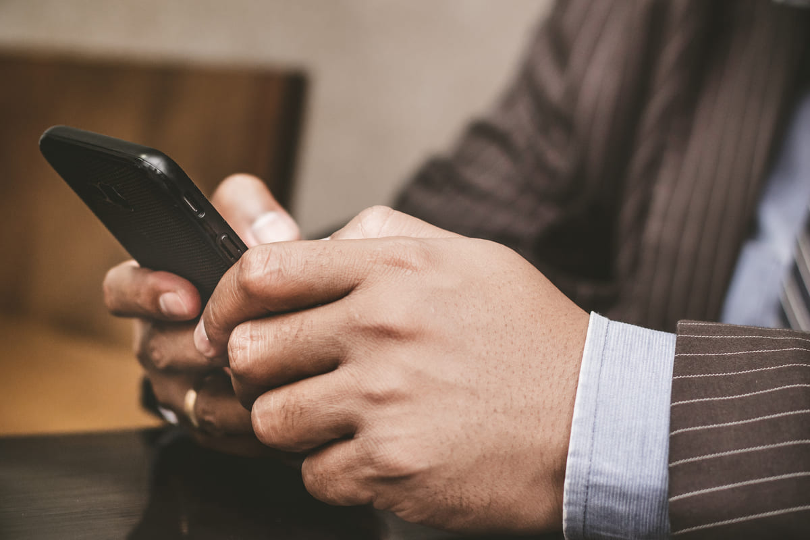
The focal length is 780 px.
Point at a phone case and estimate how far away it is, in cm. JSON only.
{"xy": [145, 205], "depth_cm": 30.0}
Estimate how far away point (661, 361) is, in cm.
29.9
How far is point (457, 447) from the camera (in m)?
0.272
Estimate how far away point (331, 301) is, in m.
0.286
